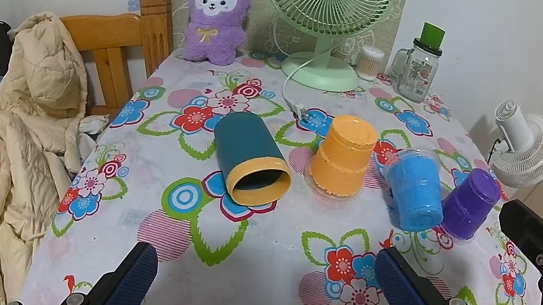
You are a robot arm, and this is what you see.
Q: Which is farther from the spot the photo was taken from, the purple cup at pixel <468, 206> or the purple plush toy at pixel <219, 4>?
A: the purple plush toy
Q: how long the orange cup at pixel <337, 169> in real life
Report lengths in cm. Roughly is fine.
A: 9cm
